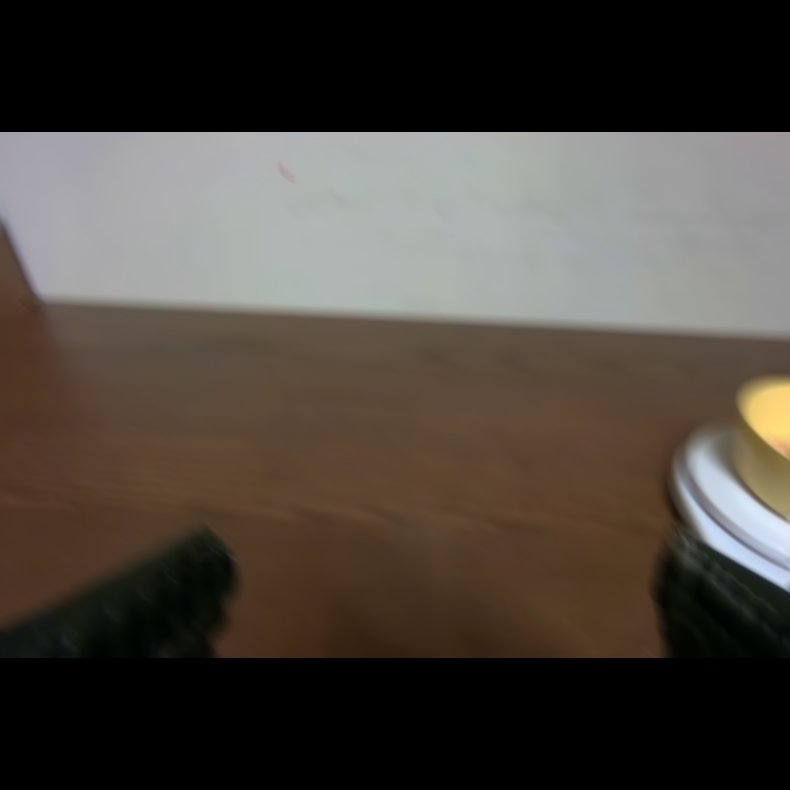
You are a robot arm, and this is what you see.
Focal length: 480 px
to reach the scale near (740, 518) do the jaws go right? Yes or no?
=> yes
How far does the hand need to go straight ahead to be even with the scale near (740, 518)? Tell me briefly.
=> Still 15 cm.
